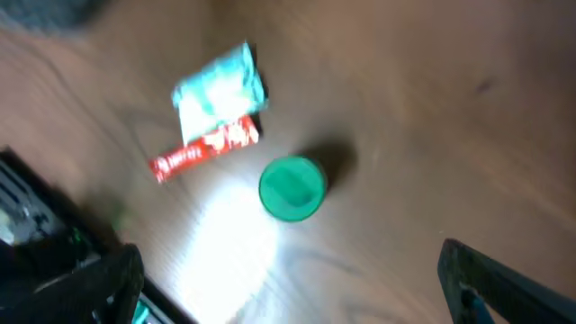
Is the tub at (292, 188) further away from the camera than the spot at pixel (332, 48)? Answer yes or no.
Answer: No
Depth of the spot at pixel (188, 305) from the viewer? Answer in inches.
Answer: Close to 15.8 in.
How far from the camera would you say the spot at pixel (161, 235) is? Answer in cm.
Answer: Roughly 40.9 cm.
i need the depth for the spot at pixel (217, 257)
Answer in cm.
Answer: Maybe 39.3 cm.
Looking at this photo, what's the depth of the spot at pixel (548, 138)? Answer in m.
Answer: The spot at pixel (548, 138) sits about 0.320 m away.
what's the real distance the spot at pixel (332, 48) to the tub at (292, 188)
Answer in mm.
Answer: About 192 mm, straight-line.
